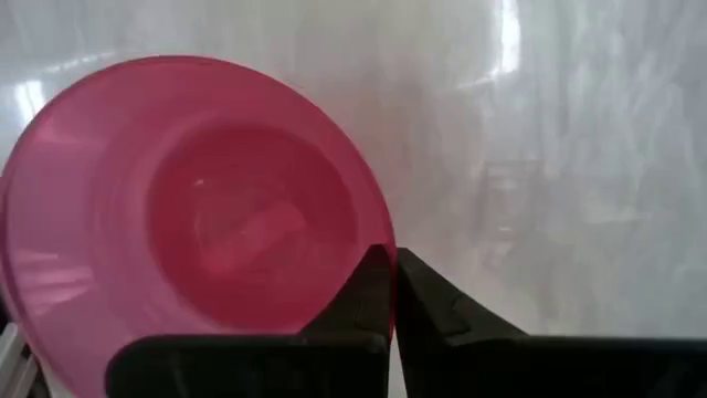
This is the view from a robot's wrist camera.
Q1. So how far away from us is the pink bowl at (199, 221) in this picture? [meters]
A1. 0.139 m

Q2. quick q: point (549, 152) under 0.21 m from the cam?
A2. yes

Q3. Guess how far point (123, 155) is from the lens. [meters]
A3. 0.135 m

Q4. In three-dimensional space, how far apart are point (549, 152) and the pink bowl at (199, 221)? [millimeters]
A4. 135 mm

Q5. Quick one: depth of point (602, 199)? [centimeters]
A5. 13.3 cm

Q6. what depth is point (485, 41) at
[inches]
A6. 4.9 in

